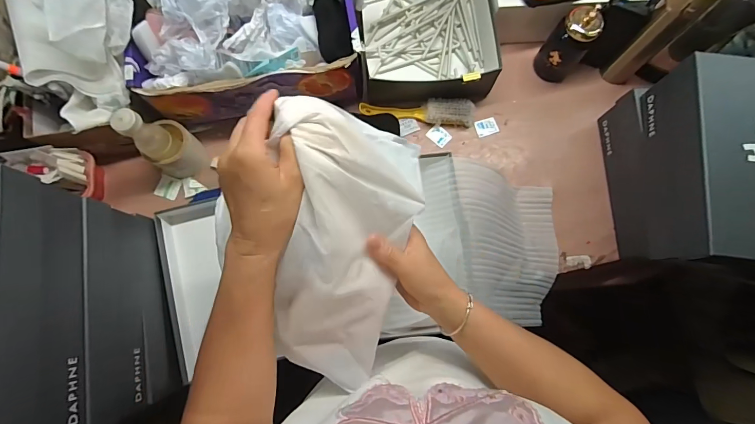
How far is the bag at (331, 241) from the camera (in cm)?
36.1
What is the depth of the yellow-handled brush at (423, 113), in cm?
75.0
